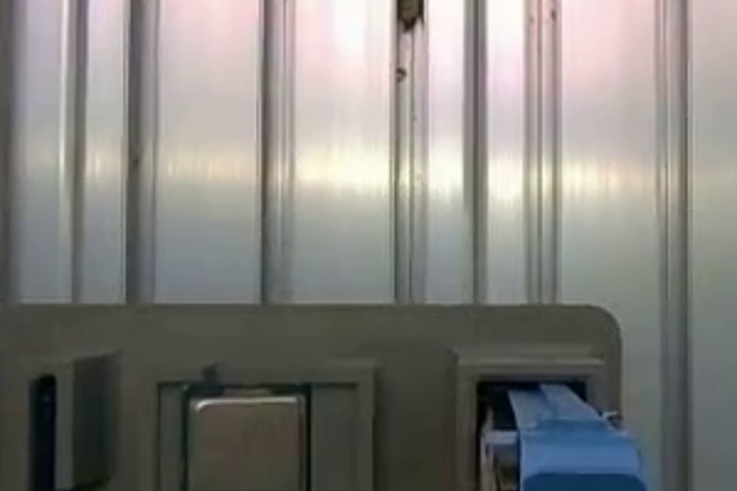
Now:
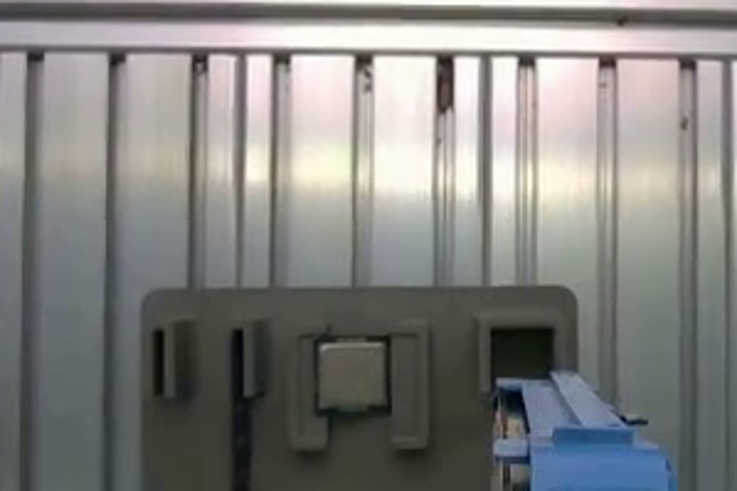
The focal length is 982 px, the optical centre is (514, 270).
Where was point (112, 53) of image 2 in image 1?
out of view
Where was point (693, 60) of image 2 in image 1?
out of view
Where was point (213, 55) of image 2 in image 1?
out of view
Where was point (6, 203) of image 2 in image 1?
out of view
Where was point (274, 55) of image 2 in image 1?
out of view
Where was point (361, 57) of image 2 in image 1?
out of view
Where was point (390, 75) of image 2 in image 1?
out of view
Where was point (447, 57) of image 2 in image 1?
out of view
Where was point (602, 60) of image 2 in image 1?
out of view
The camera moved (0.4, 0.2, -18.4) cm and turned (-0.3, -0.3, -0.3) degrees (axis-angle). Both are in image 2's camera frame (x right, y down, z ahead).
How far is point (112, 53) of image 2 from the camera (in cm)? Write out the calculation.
Same point in image 1: out of view, so can't triangulate
Depth by eye ≈ 47.7 cm
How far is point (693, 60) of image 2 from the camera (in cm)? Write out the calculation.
Same point in image 1: out of view, so can't triangulate
Depth by eye ≈ 48.6 cm
